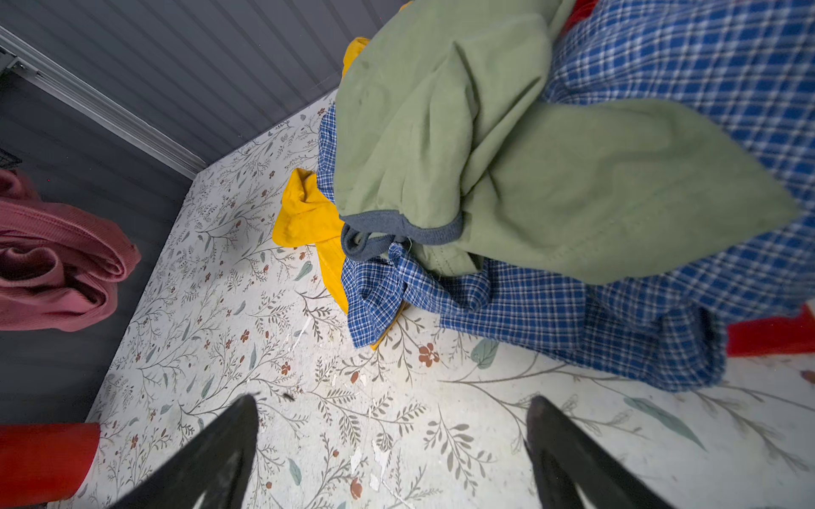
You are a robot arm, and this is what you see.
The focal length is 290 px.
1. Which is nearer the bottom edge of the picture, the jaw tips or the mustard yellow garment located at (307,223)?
the jaw tips
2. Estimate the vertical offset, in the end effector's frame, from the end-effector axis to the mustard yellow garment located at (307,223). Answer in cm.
6.1 cm down
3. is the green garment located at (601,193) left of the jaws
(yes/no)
no
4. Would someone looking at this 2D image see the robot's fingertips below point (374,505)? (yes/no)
no
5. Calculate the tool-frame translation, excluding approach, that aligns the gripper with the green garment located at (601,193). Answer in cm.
9.1 cm to the right, 5.2 cm up
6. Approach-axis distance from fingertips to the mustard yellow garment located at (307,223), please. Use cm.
approx. 30.3 cm
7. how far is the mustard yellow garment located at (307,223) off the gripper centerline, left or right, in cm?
11.4 cm to the left
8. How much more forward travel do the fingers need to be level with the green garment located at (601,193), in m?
approx. 0.058 m
